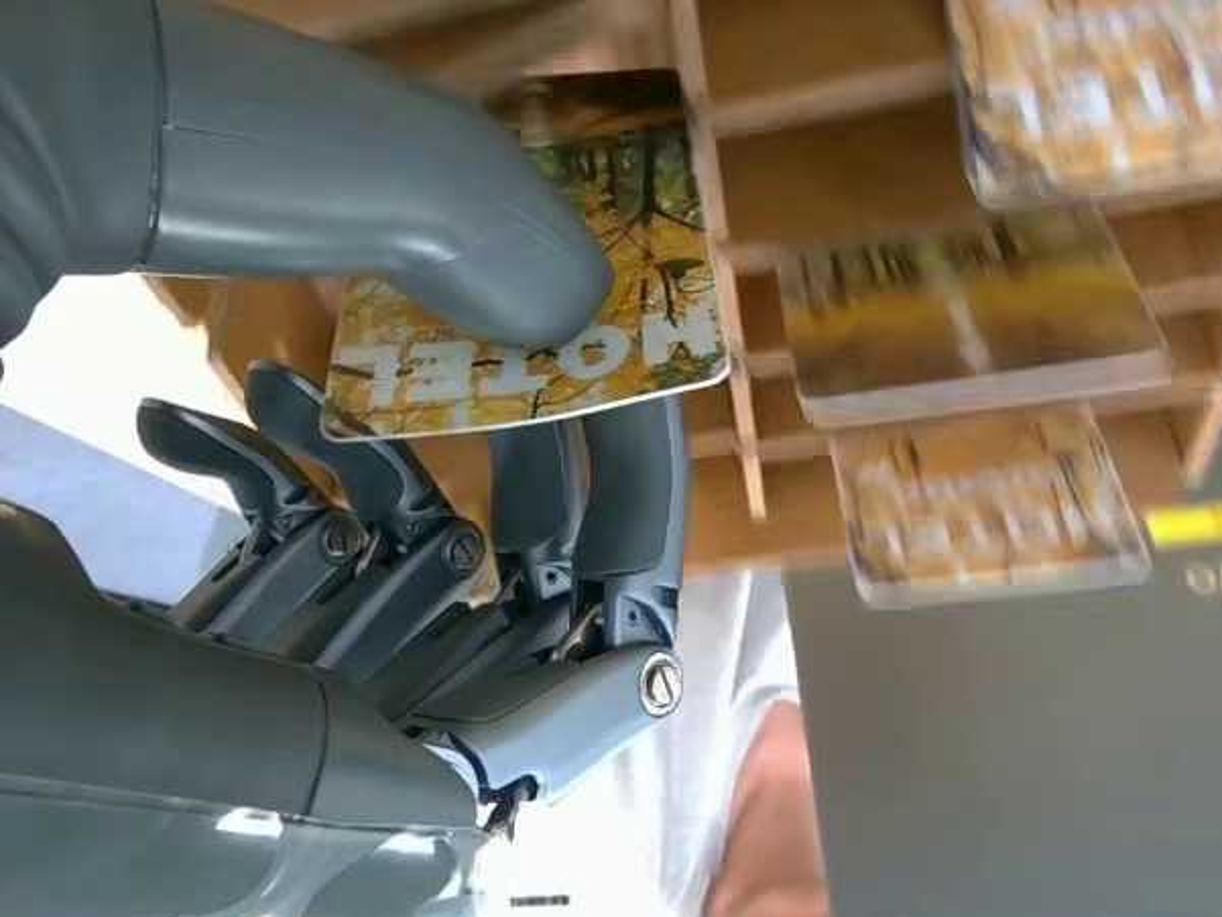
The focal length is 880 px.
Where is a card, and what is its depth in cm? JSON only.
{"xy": [987, 513], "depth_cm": 15.8}
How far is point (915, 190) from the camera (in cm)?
14.1
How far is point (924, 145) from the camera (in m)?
0.145
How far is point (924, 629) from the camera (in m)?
0.329
